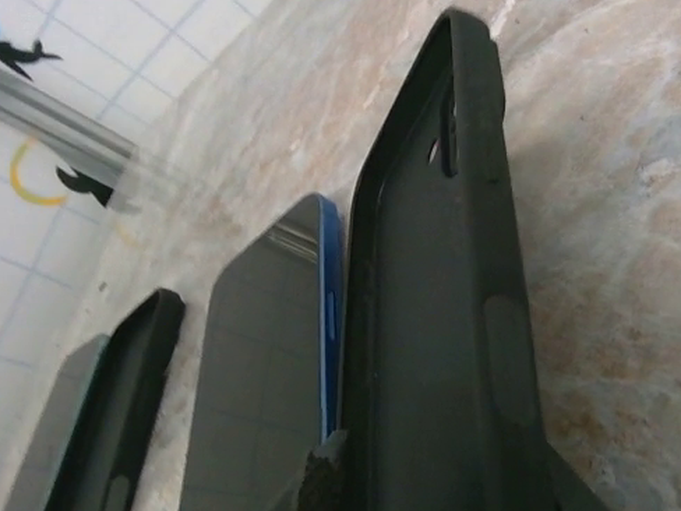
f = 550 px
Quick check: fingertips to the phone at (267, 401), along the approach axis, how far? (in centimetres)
5.5 cm
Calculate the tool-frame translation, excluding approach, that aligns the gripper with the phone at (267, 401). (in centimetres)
Left by 4.8 cm / down by 3.5 cm
